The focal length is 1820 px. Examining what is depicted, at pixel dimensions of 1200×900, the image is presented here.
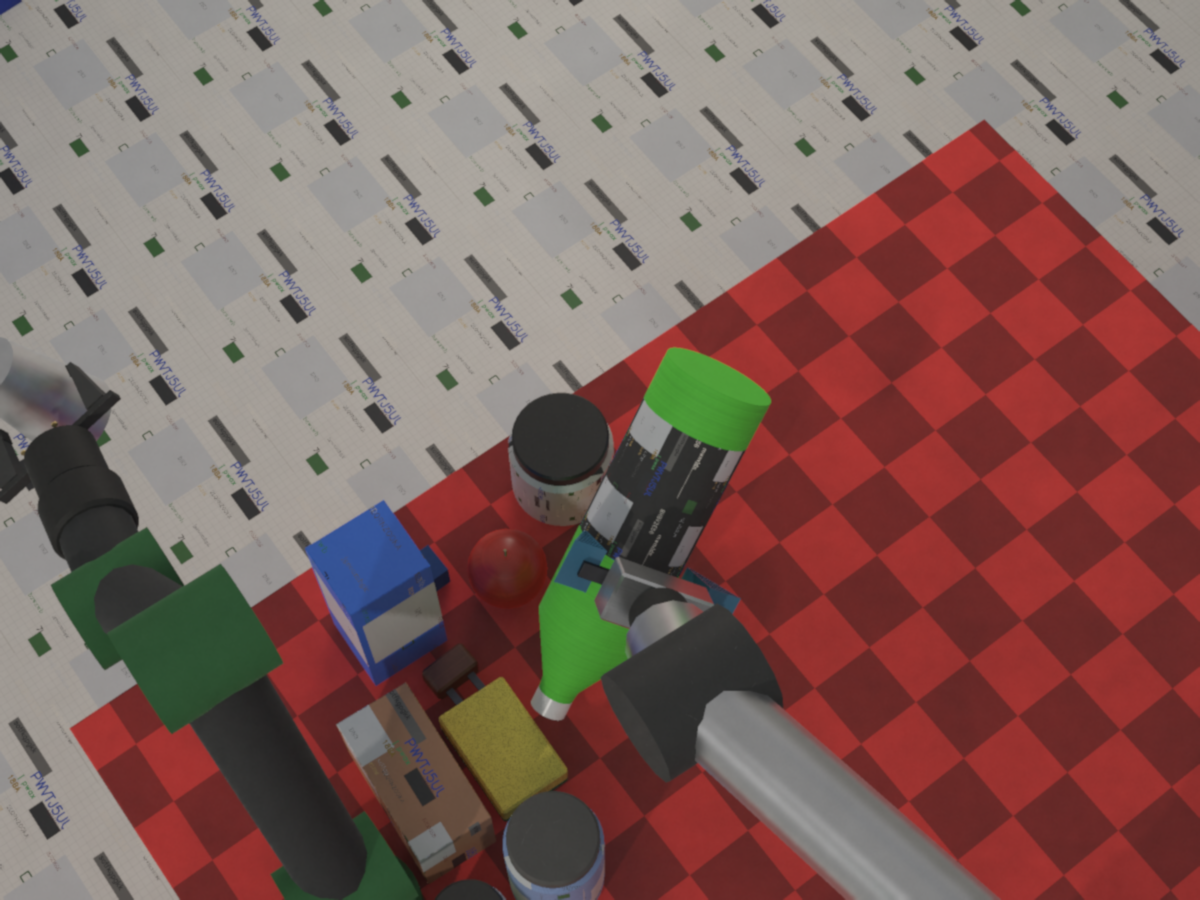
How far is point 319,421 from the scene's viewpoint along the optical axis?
231.3 cm

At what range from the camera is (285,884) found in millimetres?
1293

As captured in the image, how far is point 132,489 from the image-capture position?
89.49 inches

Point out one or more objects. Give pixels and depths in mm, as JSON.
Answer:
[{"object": "sponge", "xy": [503, 747], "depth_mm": 1460}, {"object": "box", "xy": [417, 782], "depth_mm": 1395}]

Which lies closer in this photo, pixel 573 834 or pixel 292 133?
pixel 573 834

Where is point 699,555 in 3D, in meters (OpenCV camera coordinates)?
(0.085, 0.090, 1.562)

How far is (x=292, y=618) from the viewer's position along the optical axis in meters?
1.538

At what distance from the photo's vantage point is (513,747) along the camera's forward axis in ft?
4.791

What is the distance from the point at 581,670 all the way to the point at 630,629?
155 millimetres

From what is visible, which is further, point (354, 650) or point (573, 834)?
point (354, 650)

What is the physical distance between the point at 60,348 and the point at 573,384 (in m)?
0.667

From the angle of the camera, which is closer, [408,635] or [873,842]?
[873,842]

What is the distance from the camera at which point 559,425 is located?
1.509 metres

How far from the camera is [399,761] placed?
140.2cm

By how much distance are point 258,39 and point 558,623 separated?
142.9 centimetres

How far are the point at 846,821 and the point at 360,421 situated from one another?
1.291m

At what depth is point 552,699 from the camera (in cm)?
145.5

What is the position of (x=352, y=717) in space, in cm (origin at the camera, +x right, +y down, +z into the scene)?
(-19.3, 20.8, 141.7)
